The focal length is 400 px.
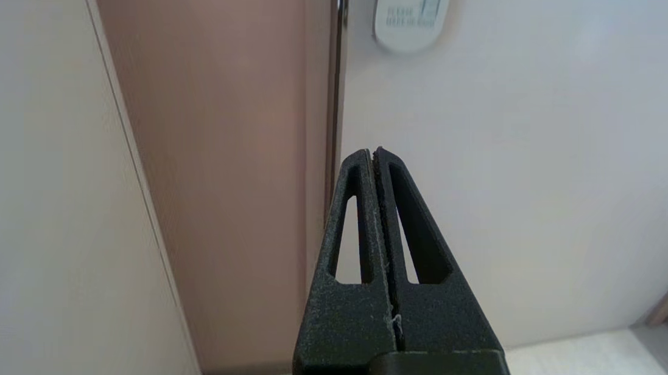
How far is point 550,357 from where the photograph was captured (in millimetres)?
1042

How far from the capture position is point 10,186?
10.51 inches

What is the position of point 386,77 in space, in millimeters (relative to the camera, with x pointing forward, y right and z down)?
(550, 73, -154)

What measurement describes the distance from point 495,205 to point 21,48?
70.4 cm

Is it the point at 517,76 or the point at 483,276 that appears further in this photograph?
the point at 483,276

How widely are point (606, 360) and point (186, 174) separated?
3.765ft

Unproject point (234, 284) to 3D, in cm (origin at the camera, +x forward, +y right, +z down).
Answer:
(80.4, -20.3, 19.7)

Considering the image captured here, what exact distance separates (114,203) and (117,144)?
7.0 cm

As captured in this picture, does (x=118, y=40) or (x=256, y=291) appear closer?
(x=118, y=40)

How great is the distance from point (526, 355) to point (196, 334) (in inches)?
33.14

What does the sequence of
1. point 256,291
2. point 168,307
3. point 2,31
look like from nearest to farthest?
point 2,31, point 168,307, point 256,291

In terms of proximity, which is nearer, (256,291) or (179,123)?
(179,123)

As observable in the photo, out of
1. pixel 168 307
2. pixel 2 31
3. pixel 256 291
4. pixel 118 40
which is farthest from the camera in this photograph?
pixel 256 291

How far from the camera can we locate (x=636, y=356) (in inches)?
41.21

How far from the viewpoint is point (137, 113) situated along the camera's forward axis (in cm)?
57.9

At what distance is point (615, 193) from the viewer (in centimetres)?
76.9

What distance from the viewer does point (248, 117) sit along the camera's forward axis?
0.608 metres

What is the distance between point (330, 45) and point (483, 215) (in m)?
0.430

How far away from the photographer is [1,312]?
0.845ft

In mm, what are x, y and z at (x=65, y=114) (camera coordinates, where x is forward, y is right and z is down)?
(342, -234, -64)

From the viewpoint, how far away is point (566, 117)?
640 millimetres

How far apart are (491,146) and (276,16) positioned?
0.393 meters

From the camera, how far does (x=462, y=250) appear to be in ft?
2.576
